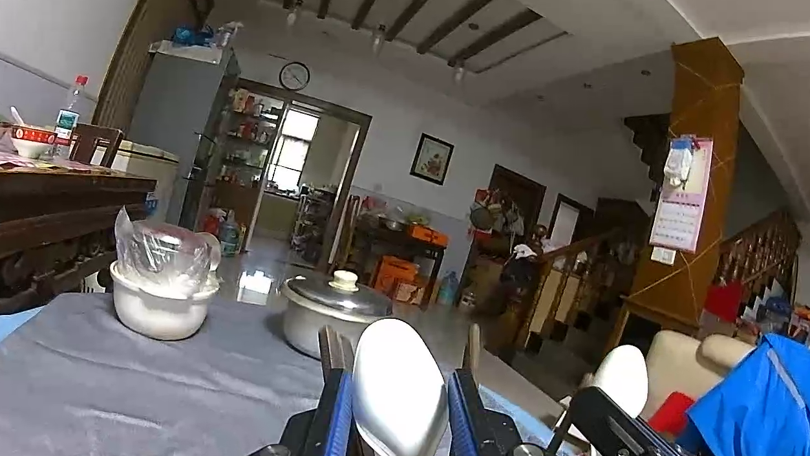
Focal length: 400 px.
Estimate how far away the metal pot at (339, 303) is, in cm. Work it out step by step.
True size ≈ 18.9 cm
Edges: (283, 320), (391, 306)
Apparent size = √((391 − 283)² + (320 − 306)²) = 109 px
Distance from the camera = focal length × true size / apparent size = 400 × 18.9 / 109 = 69.4 cm
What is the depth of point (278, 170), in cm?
477.0
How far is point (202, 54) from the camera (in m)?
2.419
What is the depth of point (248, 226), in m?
4.491
